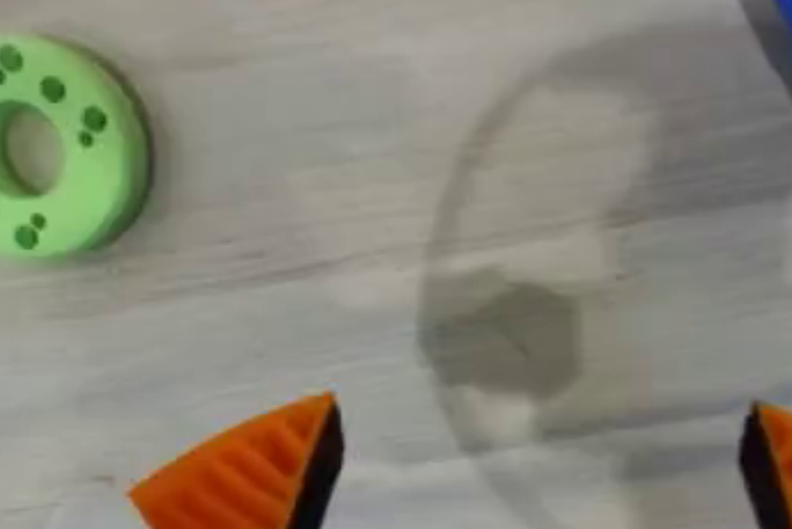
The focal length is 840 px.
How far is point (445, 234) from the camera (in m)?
0.357
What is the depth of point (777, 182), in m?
0.347
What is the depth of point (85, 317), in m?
0.371
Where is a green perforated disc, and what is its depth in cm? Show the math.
Position in the image: (10, 74)
Opposite edges: (30, 37), (30, 257)
Span in pixels = 257 - 37 = 220 px
Physical span ~ 8.6 cm
Depth = focal length * physical span / span in pixels = 840 * 8.6 / 220 = 32.8 cm
